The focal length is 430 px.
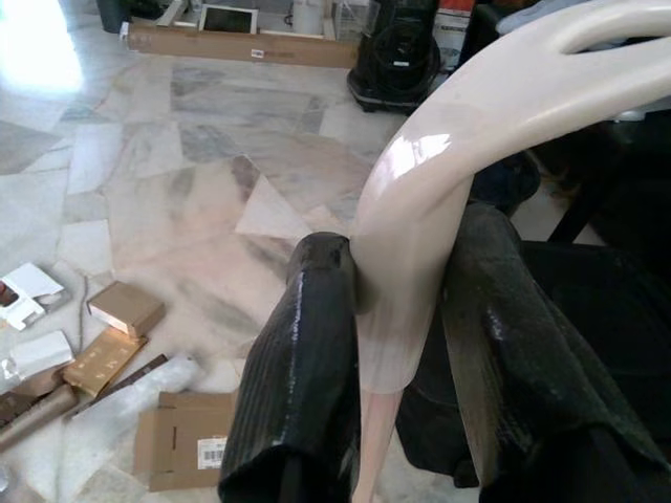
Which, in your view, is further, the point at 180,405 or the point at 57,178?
the point at 57,178

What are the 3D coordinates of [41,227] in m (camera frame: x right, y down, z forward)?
(-0.720, -0.048, 1.041)

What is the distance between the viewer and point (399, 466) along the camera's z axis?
0.754 m

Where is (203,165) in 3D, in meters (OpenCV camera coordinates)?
(-0.396, -0.248, 1.280)

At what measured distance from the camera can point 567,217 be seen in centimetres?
92.4

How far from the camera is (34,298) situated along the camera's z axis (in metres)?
0.872

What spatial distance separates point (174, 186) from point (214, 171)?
0.412 feet

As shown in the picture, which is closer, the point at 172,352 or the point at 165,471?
the point at 165,471

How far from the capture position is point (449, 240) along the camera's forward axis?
0.078 m

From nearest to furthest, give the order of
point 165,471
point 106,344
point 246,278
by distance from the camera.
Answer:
1. point 165,471
2. point 106,344
3. point 246,278

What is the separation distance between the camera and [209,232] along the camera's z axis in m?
1.089

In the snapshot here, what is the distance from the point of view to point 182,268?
99.9 centimetres

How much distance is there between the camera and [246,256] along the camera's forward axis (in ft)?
3.431

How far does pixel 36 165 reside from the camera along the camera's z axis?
3.943ft

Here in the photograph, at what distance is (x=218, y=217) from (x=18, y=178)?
56.2 cm

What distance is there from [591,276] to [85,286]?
41.78 inches

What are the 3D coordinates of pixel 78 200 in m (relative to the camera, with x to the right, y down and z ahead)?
(-0.679, -0.124, 1.121)

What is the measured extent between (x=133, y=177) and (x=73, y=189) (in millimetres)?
152

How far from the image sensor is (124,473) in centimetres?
69.7

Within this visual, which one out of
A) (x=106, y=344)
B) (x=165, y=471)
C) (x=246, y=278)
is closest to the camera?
(x=165, y=471)

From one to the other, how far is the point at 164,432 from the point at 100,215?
636mm

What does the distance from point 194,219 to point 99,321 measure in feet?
1.143
